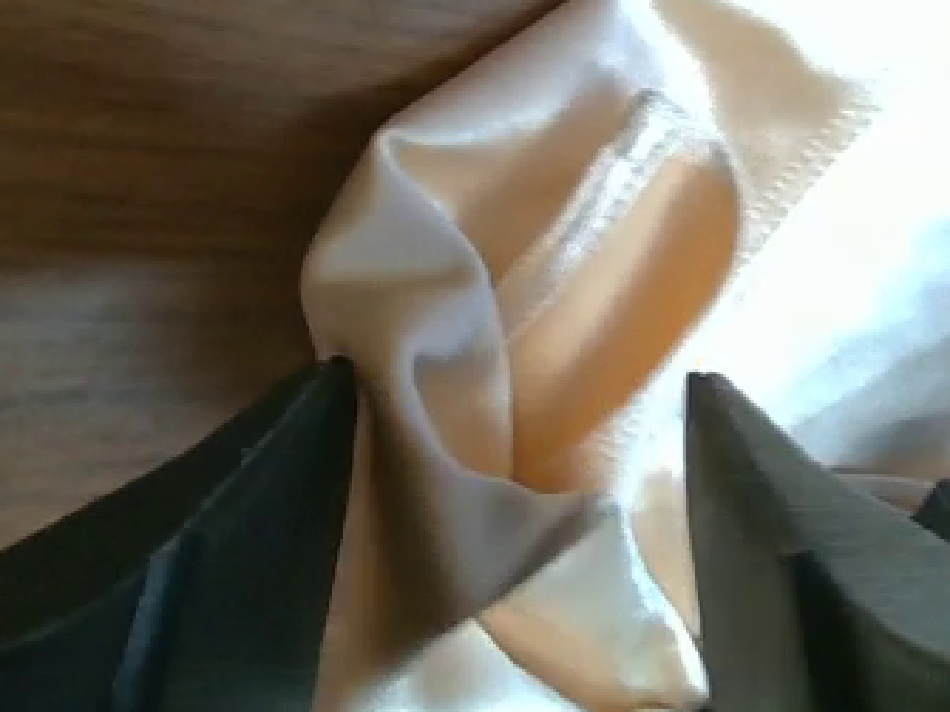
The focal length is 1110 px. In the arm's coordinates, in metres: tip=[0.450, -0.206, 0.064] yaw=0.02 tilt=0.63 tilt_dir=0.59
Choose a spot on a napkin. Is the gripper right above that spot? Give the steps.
Napkin: pixel (900, 168)
Going straight down, the gripper lands at: (462, 331)
Error right in the image ≈ 0.112 m
Error up in the image ≈ -0.011 m (measured parallel to the ground, though from here the point appears above the landing spot)
Image right, in the arm's axes = (cos(yaw), sin(yaw)) = (cos(0.02), sin(0.02)) = (1.000, 0.020)
Image up, in the arm's axes = (-sin(yaw), cos(yaw)) = (-0.020, 1.000)
Move = error right * image right + error up * image up = 0.112 * (1.000, 0.020) + (-0.011) * (-0.020, 1.000) = (0.112, -0.009) m
Goal = tip + move = (0.450, -0.206) + (0.112, -0.009) = (0.562, -0.215) m
Distance to move = sqrt(0.112^2 + (-0.009)^2) = 0.112 m
Lined up (within 0.02 m)? 0.112 >= 0.02, so no
